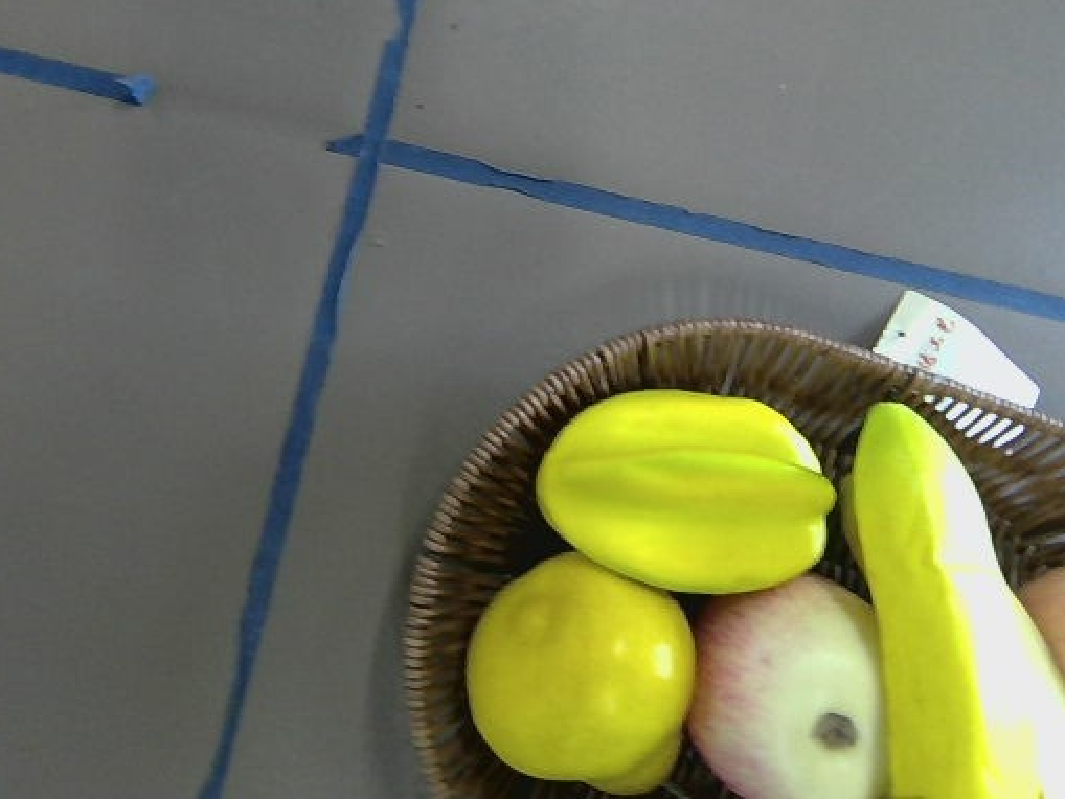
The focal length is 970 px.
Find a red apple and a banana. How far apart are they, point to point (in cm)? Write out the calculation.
Red apple: at (785, 720), depth: about 30.8 cm
Banana: at (986, 724), depth: about 27.8 cm
Offset in the image plane: about 5.0 cm
Depth offset = 30.8 - 27.8 = 3.0 cm
Total distance = sqrt(offset in the image plane^2 + depth offset^2) = sqrt(5.0^2 + 3.0^2) = 5.8 cm
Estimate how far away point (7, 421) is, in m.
0.367
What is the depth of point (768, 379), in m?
0.367
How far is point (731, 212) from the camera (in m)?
0.403
